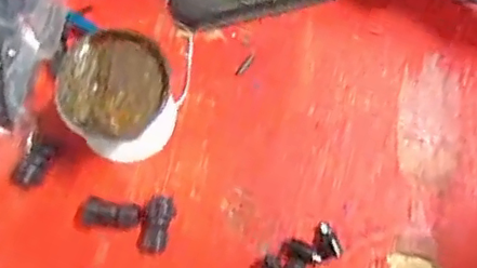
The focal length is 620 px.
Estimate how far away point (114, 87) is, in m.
0.362
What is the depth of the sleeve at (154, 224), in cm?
39.6
